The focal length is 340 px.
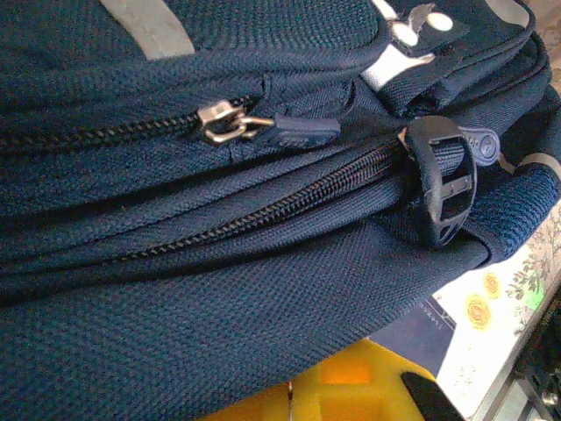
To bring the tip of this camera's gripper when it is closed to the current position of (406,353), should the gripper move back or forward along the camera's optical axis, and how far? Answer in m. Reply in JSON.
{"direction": "forward", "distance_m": 0.172}

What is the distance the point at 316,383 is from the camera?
0.204 feet

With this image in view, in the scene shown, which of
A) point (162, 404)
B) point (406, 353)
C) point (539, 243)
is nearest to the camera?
point (162, 404)

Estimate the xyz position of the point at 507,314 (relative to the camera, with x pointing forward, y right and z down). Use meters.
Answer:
(0.348, 0.230, 0.106)

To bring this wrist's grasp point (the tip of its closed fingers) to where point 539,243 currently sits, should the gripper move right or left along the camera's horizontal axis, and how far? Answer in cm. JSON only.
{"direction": "right", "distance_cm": 31.5}

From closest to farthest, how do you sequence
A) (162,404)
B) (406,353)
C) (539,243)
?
(162,404) < (406,353) < (539,243)

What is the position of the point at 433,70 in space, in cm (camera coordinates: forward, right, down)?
(15.2, 6.7, -6.3)

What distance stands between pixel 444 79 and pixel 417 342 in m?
0.209

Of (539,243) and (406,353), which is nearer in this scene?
(406,353)

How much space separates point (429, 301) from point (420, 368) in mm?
259

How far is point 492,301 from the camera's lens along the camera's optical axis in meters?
0.345

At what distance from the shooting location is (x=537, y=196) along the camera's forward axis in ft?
0.446

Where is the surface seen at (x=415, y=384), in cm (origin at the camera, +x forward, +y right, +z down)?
(6.0, 2.4, 3.1)

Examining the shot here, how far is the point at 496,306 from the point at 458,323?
63 mm

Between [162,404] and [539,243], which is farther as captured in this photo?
[539,243]

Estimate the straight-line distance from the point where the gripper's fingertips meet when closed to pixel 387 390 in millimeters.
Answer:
38

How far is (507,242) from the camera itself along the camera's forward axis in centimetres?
11.5

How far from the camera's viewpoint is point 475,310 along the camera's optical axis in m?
0.330

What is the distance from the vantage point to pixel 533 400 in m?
0.322

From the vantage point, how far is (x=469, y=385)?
0.973 ft

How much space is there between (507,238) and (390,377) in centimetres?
8.1

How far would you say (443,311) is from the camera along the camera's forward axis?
302 millimetres

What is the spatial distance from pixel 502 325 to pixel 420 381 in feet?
1.151

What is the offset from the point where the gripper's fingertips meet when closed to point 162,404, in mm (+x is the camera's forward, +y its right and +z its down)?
(-38, -22, -3)

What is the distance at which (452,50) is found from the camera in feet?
0.569

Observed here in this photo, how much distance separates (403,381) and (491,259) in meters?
0.071
